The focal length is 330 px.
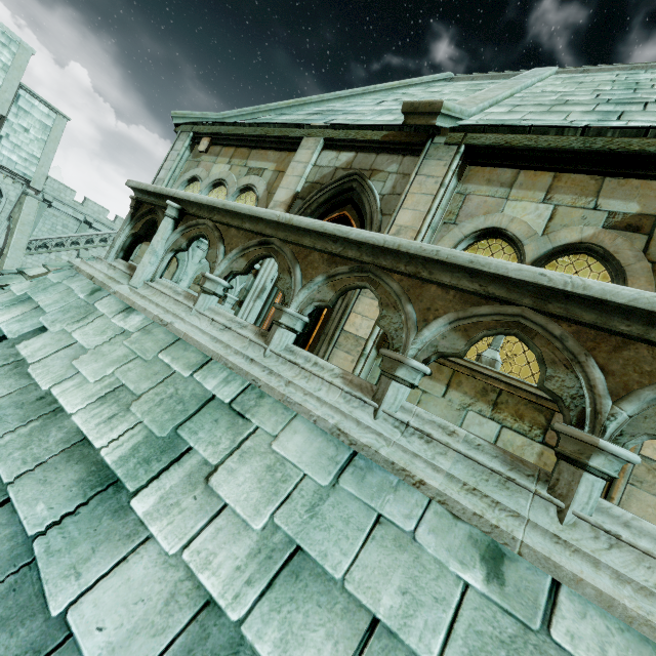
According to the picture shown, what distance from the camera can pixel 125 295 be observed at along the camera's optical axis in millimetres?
3279

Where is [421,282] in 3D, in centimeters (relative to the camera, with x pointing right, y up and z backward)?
(62, 30, -216)

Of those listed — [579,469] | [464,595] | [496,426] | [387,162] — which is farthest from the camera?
[387,162]

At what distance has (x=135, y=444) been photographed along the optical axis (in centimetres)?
198

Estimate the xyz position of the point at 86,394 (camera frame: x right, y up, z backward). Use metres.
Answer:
(-1.72, -0.47, -2.34)

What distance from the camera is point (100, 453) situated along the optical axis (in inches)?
76.4

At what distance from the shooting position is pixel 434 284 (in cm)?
212

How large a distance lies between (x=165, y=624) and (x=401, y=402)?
1483 mm

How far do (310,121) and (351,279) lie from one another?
23.0ft

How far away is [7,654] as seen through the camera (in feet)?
4.05

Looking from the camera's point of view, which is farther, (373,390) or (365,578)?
(373,390)

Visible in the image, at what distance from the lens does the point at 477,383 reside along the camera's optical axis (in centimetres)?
396

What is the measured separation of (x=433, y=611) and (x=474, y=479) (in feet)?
2.02

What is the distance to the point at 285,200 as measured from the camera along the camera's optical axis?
20.0 ft

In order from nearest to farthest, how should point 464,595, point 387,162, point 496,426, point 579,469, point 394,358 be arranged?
point 464,595 < point 579,469 < point 394,358 < point 496,426 < point 387,162

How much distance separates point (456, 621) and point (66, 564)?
168 centimetres

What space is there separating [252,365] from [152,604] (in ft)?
4.52

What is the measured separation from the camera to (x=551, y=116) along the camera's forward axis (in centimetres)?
486

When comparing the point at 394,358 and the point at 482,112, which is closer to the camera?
the point at 394,358

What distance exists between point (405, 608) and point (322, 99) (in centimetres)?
1123

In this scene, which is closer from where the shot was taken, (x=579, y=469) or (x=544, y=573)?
(x=544, y=573)

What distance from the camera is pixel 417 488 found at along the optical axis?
5.33 feet

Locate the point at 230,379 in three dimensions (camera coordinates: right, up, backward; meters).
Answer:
(-0.68, -0.36, -2.29)
